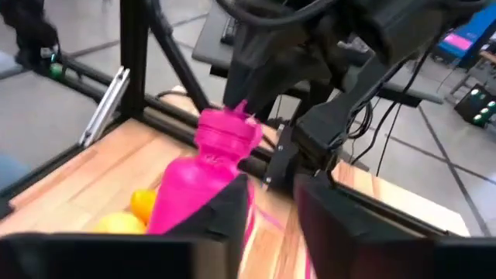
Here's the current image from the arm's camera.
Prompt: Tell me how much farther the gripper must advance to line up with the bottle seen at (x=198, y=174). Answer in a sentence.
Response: Moving straight along its axis, the tool tip reaches the level of the bottle seen at (x=198, y=174) after 56 millimeters.

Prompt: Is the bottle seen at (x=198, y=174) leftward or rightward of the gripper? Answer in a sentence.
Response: The bottle seen at (x=198, y=174) lies to the gripper's left.

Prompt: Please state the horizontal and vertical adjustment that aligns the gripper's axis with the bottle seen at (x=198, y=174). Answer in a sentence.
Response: In the tool frame, pointing the fingers straight at the bottle seen at (x=198, y=174) calls for a shift of 45 millimeters left and 26 millimeters down.

